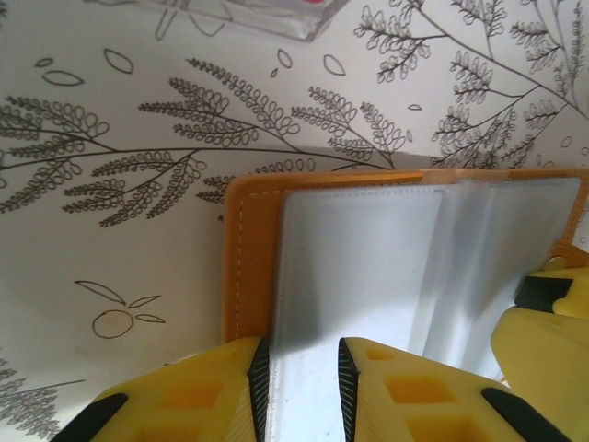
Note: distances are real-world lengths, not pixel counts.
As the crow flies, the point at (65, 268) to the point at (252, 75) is 0.06 m.
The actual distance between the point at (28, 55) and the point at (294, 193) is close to 0.06 m.
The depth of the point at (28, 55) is 0.06 m.
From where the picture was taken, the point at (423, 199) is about 0.10 m away.
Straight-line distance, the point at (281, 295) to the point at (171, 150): 0.04 m.
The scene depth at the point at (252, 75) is 0.08 m.
